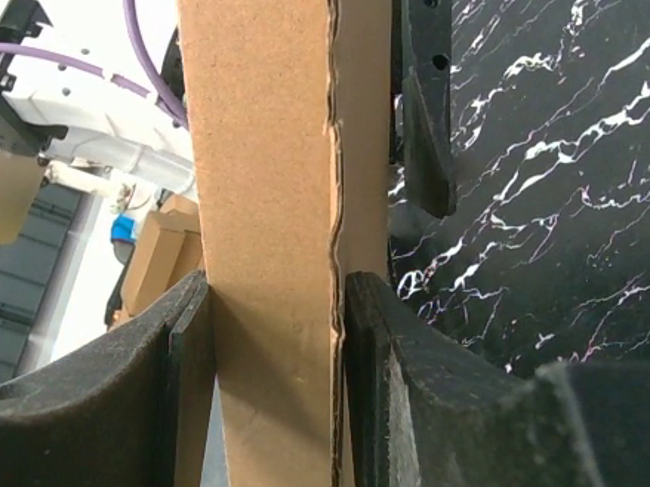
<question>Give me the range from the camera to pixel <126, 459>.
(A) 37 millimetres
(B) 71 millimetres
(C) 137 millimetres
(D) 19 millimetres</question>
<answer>B</answer>
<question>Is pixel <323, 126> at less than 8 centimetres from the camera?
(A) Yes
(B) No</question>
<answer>B</answer>
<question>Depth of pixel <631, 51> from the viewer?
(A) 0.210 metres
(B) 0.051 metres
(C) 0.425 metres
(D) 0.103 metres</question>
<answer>C</answer>
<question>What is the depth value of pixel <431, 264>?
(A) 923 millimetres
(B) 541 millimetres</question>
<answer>B</answer>
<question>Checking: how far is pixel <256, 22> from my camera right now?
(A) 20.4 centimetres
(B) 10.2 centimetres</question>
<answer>B</answer>
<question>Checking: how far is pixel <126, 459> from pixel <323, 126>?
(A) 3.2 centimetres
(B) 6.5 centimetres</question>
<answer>B</answer>
